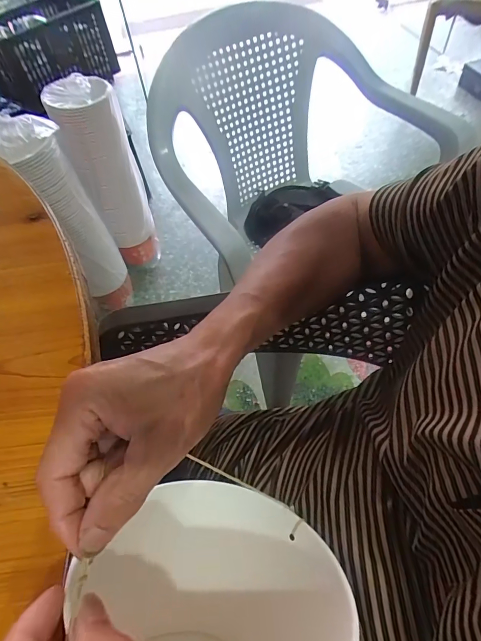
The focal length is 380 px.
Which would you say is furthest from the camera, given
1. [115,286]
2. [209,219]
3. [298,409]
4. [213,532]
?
[115,286]

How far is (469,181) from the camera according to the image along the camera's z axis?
0.845 feet

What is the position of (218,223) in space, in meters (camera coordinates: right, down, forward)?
(-0.036, -0.157, 0.611)

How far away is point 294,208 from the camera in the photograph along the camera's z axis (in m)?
0.930

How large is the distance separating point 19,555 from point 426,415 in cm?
26.7

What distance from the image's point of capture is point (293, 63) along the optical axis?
0.834 meters

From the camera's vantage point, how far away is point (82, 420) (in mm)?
190

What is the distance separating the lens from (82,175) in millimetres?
946

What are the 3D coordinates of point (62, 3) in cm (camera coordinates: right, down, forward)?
(-57.9, -103.5, 123.6)

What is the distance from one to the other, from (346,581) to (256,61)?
0.889 m

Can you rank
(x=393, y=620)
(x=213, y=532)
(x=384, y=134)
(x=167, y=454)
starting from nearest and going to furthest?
(x=167, y=454) < (x=393, y=620) < (x=213, y=532) < (x=384, y=134)

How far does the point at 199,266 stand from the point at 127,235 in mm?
281

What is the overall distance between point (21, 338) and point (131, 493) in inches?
8.34

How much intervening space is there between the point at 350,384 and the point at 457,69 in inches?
85.35

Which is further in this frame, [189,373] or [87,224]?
[87,224]

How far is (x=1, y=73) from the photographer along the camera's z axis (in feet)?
4.273

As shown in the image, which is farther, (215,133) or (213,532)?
(215,133)

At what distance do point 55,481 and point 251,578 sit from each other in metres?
0.194

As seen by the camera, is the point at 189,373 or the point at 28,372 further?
the point at 28,372

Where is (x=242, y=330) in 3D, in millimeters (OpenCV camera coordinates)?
(2, 7, 253)

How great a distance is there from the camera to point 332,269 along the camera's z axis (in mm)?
340

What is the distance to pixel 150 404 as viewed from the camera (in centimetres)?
20.1

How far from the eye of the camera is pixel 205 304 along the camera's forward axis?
452 mm
